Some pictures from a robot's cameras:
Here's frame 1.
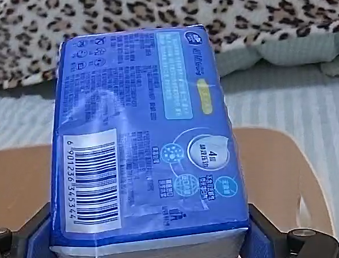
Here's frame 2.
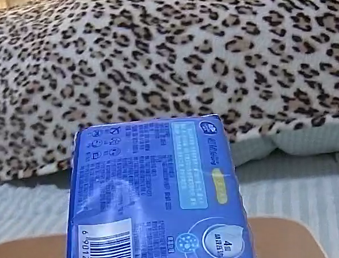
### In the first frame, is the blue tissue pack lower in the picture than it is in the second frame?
no

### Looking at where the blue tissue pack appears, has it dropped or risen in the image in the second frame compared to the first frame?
dropped

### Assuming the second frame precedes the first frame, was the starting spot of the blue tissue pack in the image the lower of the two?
yes

